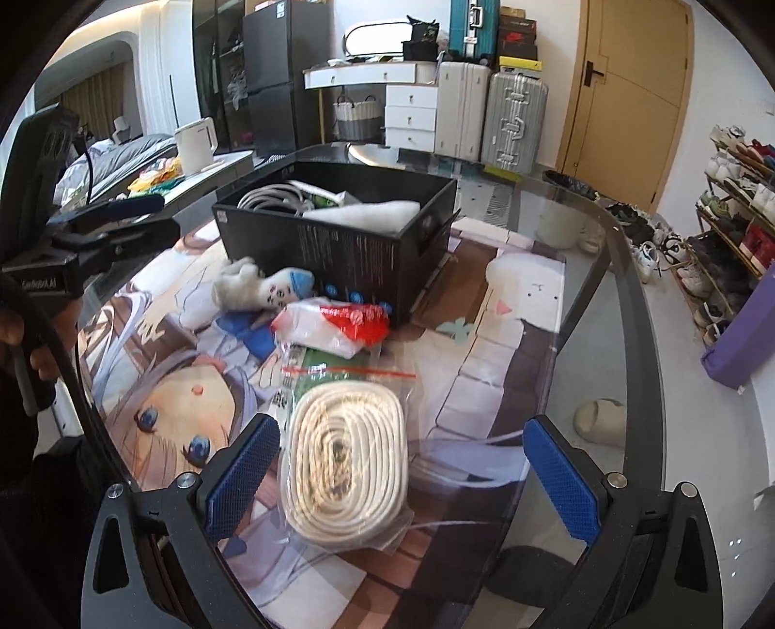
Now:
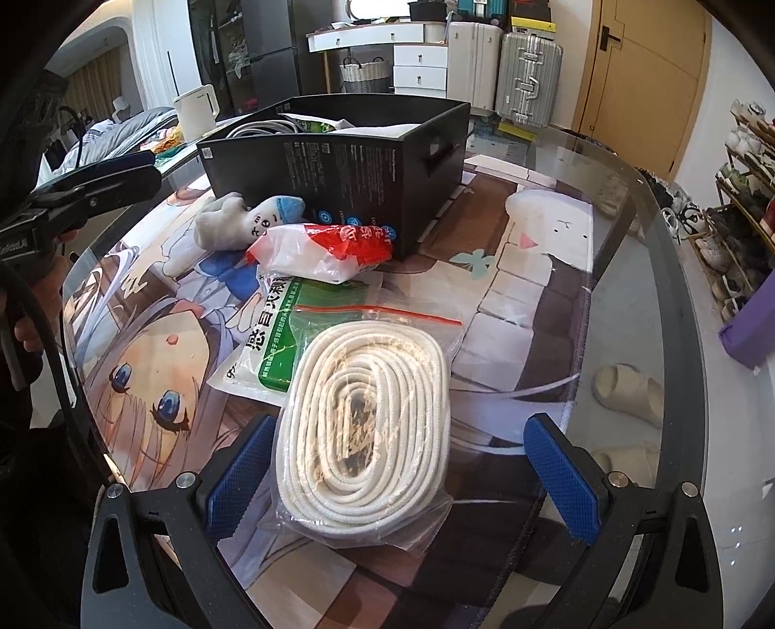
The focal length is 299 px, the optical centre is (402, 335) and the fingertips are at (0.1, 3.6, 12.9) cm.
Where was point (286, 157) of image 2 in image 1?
[299, 236]
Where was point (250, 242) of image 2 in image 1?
[266, 309]
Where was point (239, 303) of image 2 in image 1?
[258, 362]
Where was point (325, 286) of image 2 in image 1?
[337, 357]
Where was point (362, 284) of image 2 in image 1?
[364, 353]
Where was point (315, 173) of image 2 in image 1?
[324, 254]
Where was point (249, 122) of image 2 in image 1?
[258, 187]
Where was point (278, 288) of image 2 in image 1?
[295, 355]
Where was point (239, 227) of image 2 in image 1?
[255, 292]
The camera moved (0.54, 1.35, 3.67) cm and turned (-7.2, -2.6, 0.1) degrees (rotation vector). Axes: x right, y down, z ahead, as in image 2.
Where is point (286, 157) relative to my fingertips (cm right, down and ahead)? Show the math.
In image 1: (299, 236)
Lens distortion: too large to triangulate
Depth ≈ 13.7 cm
Right of the camera ≈ -6.5 cm
Down from the camera ≈ -10.0 cm
Offset = (right, down, depth) - fingertips = (-6.5, -10.0, 13.7) - (0.1, 3.6, 12.9) = (-6.6, -13.6, 0.8) cm
Between the fingers? no
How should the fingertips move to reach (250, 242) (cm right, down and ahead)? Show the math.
In image 1: (266, 309)
Lens distortion: too large to triangulate
Depth ≈ 16.8 cm
Right of the camera ≈ -9.8 cm
Down from the camera ≈ -6.0 cm
Offset = (right, down, depth) - fingertips = (-9.8, -6.0, 16.8) - (0.1, 3.6, 12.9) = (-9.9, -9.6, 3.9) cm
Between the fingers? no
